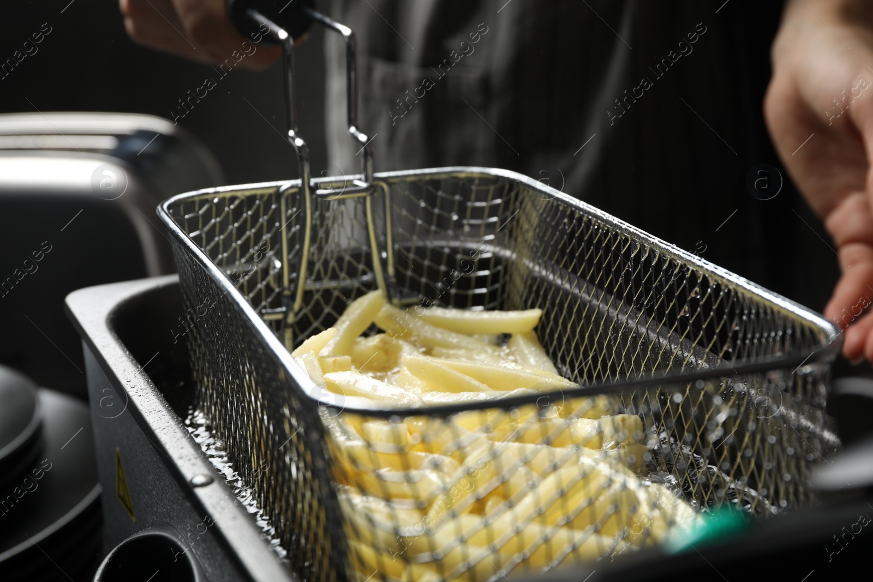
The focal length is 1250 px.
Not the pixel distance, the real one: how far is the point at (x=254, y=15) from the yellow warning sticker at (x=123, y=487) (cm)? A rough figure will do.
about 24 cm
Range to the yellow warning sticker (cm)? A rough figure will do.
about 56 cm
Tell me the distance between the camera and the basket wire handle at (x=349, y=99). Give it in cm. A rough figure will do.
about 64 cm
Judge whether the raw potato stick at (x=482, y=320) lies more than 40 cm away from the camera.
yep
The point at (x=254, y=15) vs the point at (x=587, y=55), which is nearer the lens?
the point at (x=254, y=15)
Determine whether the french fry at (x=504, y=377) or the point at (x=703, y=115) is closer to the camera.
the french fry at (x=504, y=377)
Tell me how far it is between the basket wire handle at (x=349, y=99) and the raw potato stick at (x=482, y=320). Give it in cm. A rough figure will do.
about 13 cm
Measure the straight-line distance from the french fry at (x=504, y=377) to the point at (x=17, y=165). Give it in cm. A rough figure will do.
about 38 cm
